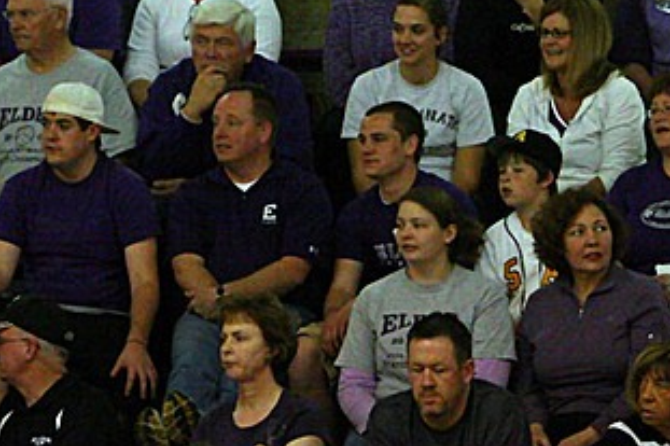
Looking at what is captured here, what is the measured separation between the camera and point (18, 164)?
62.2 feet

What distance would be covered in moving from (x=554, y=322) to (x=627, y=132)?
1.66 m

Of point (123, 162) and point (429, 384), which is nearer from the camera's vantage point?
point (429, 384)

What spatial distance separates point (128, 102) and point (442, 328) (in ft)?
11.2

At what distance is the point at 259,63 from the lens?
1907 cm

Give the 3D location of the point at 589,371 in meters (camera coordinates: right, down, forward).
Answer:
(0.73, 0.43, 16.82)

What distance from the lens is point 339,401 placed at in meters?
17.2

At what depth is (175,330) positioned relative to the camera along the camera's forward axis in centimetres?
1769

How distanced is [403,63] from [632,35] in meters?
1.07

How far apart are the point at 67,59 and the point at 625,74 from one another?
185cm

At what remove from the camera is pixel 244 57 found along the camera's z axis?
61.9 feet

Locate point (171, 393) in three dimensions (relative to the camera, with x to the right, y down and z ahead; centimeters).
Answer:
(-48, 50, 1716)

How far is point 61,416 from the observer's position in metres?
16.6

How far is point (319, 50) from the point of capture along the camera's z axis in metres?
20.6

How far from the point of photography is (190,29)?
19133 mm

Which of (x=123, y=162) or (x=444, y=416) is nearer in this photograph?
(x=444, y=416)

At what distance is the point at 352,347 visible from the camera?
17.2m

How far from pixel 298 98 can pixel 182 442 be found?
2.34 meters

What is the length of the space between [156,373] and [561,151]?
159cm

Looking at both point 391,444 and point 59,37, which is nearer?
point 391,444

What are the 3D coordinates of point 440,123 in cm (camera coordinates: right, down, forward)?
(34, -32, 1877)
